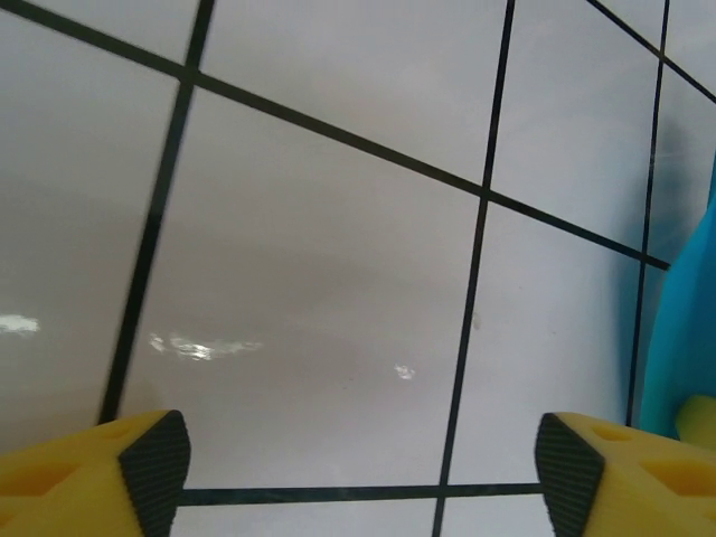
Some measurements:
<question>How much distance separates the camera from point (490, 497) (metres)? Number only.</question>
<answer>0.151</answer>
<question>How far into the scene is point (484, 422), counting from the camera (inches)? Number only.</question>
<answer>5.9</answer>
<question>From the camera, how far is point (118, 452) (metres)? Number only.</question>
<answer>0.072</answer>
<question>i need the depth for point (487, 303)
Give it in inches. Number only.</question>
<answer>6.0</answer>
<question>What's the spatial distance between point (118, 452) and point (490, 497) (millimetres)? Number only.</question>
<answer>126</answer>
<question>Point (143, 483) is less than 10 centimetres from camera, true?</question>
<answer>Yep</answer>
